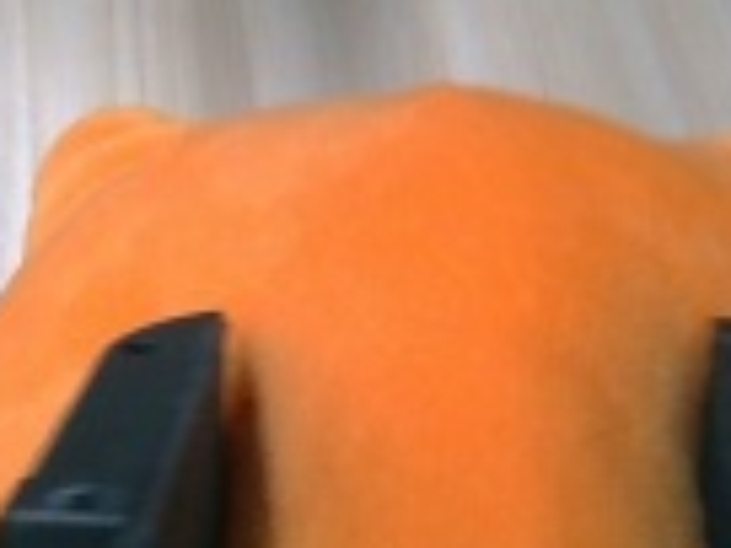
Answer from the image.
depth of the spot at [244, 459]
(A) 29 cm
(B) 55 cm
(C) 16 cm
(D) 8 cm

(D) 8 cm

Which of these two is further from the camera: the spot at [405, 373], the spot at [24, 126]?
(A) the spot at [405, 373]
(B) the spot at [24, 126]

(B) the spot at [24, 126]

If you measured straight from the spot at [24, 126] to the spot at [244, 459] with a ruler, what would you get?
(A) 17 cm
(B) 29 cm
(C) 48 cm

(A) 17 cm

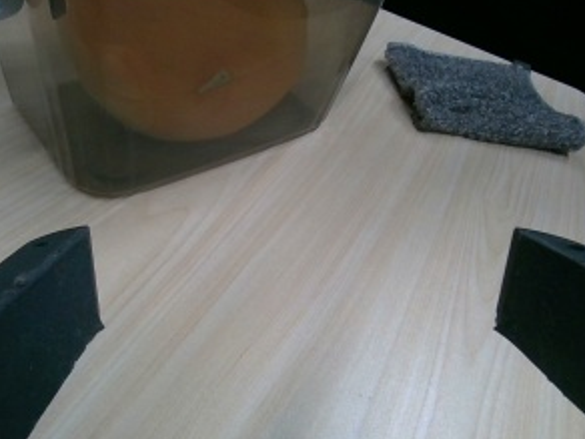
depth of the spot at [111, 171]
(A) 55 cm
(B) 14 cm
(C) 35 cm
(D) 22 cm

(D) 22 cm

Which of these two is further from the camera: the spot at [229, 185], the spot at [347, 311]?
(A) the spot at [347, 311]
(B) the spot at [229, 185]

(B) the spot at [229, 185]

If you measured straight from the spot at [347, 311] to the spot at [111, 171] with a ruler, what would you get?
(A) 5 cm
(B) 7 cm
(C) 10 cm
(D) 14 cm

(D) 14 cm

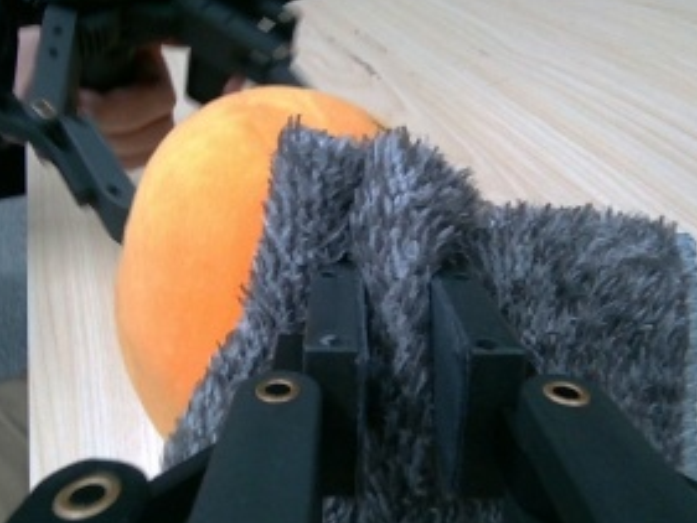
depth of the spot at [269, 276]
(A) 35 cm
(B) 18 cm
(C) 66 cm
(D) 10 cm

(D) 10 cm

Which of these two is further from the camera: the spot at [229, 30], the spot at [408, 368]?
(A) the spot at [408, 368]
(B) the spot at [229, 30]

(B) the spot at [229, 30]

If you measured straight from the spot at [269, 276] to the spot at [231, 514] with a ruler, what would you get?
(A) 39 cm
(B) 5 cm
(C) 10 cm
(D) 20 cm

(B) 5 cm

